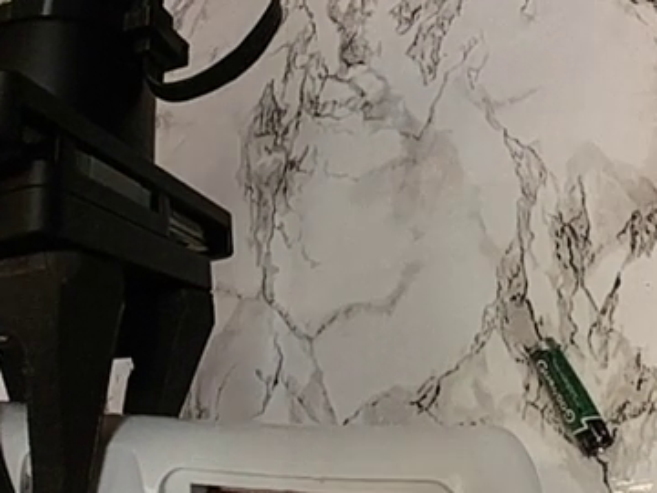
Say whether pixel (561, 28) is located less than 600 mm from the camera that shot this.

Yep

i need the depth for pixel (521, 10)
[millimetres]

It's roughly 272 mm from the lens.

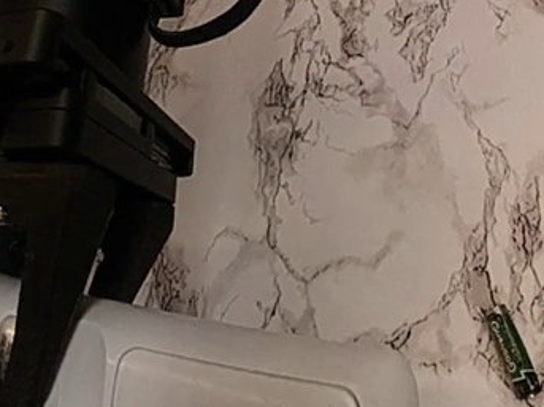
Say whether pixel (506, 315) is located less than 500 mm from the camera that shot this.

Yep

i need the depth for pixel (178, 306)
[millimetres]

It's roughly 303 mm from the lens.

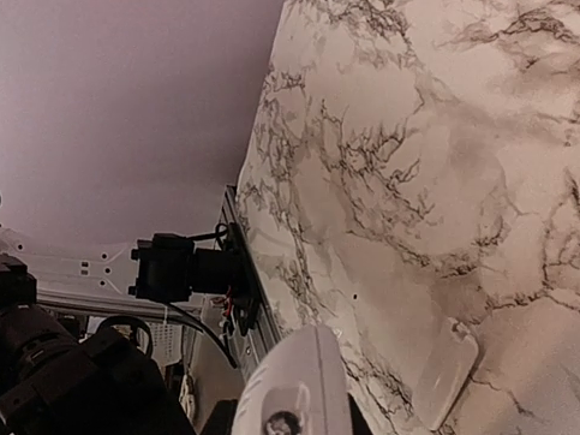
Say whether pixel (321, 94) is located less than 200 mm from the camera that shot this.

Nope

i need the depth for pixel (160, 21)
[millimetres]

It's roughly 574 mm from the lens.

